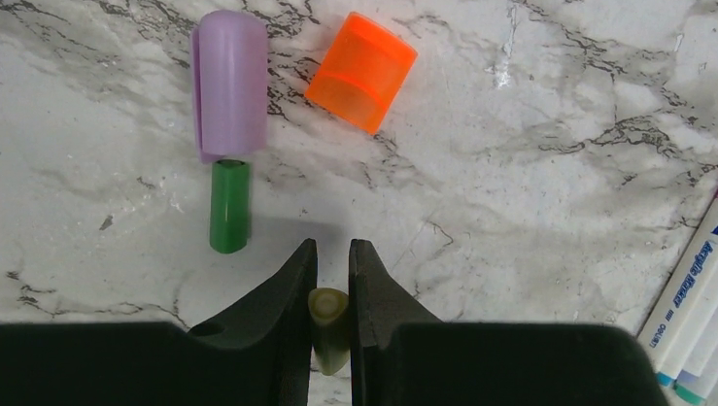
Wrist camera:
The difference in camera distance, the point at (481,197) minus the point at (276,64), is 31 mm.
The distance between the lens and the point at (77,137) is 132 mm.
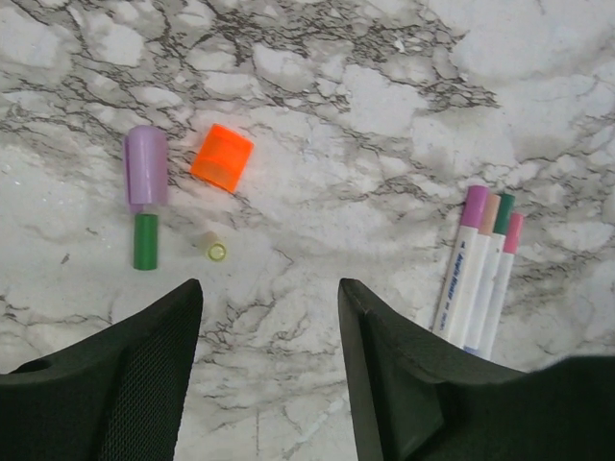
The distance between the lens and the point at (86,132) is 214 mm.
